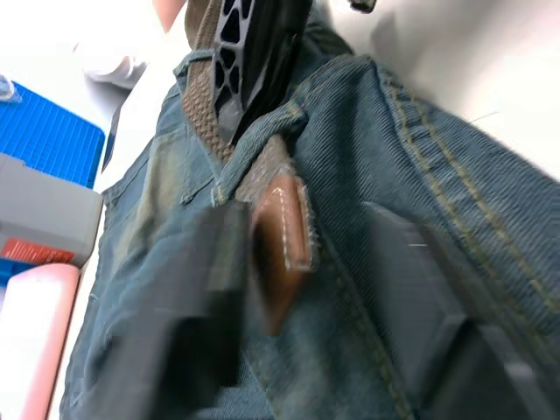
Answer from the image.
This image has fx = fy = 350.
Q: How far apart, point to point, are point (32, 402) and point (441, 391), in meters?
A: 0.44
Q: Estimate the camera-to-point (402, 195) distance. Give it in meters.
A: 0.10
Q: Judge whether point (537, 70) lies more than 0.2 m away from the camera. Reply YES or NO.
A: NO.
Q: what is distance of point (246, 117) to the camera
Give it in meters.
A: 0.15
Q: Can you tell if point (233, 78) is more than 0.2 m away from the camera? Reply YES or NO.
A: NO.
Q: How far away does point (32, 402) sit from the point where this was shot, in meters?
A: 0.36
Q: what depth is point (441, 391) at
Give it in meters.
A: 0.06
